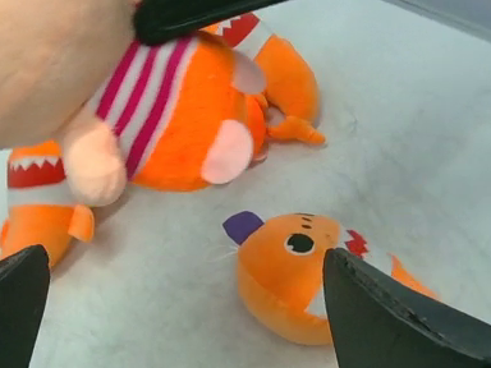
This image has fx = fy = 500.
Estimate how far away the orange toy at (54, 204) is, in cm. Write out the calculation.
Real span ≈ 8.0 cm
Edges: (8, 199), (88, 208)
Span in the image = √((88 - 8)² + (208 - 199)²) = 81 px
Distance = focal length · real span / span in the image = 500 · 8.0 / 81 = 49.4 cm
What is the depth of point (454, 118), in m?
0.567
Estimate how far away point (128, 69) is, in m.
0.213
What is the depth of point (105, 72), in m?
0.208
